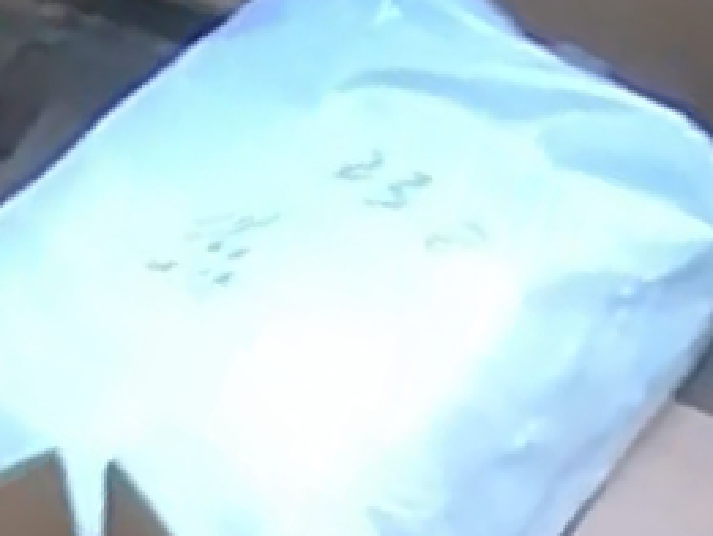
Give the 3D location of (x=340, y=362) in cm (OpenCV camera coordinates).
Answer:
(-1.1, 6.1, 116.4)

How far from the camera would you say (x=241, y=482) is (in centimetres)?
111.5

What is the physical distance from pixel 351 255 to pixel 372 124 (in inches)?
4.29

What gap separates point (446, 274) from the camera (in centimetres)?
118.7

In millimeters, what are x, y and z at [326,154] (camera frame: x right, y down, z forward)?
(-21, -79, 1250)

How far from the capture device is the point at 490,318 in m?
1.184

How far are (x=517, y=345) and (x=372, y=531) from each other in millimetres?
158

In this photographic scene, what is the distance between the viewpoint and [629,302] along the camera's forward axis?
121.0 centimetres

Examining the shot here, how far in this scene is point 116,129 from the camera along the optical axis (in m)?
1.345

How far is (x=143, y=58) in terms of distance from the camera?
173.6cm

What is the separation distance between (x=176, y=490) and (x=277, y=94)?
31.6 cm

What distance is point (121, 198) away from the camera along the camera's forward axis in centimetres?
124.6

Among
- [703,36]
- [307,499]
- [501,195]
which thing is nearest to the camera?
[307,499]

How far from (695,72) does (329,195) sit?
0.392 metres

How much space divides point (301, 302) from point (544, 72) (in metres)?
0.258

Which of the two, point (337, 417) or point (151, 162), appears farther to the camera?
point (151, 162)

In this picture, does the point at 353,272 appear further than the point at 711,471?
No

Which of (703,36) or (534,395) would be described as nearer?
(534,395)

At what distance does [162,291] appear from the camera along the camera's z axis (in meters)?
1.193

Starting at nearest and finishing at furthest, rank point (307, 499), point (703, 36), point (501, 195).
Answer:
point (307, 499), point (501, 195), point (703, 36)

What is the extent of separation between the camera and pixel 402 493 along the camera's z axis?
44.98 inches

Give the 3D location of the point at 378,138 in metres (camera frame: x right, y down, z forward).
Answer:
(0.015, -0.091, 1.258)

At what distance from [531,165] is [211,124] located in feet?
0.741
